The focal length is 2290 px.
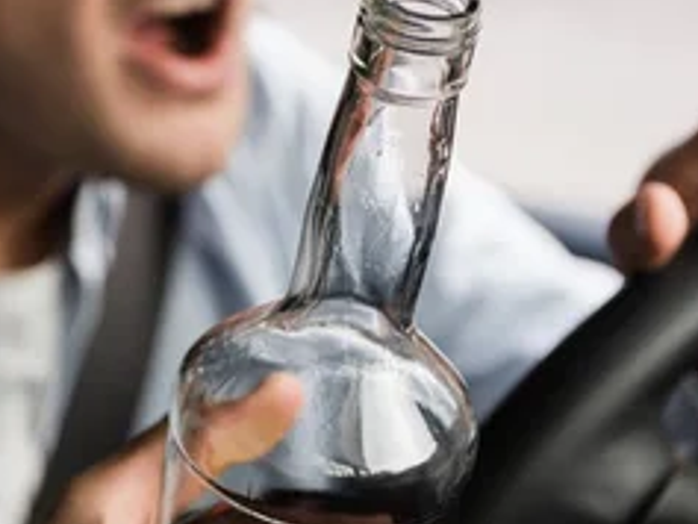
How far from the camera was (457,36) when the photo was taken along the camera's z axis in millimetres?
686

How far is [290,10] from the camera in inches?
97.5

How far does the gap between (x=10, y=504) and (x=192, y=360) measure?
2.06 ft

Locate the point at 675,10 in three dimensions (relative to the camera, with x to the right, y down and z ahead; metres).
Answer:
(0.39, -0.30, 2.77)

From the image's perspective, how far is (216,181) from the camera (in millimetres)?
1484

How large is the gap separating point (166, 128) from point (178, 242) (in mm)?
225

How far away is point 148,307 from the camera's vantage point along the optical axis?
55.1 inches

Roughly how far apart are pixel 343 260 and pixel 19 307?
0.64 m

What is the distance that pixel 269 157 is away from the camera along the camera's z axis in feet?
4.98

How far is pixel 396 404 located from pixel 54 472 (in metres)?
0.60

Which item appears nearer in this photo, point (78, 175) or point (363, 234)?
point (363, 234)

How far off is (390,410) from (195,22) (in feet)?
1.77

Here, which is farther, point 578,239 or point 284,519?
point 578,239

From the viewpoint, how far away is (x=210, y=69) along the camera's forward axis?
1.24m

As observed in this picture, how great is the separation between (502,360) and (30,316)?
0.29 meters

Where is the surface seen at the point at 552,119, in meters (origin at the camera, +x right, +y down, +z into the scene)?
(0.20, -0.14, 2.28)

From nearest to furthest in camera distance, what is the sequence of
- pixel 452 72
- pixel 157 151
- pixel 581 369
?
pixel 452 72 → pixel 581 369 → pixel 157 151

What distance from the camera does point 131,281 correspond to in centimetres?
140

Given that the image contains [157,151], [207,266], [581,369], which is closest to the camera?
[581,369]

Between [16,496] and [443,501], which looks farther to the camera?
[16,496]

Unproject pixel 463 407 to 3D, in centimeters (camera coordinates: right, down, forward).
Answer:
(4, 5, 77)

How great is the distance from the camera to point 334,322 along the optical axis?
0.78m

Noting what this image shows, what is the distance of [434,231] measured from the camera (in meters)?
0.76
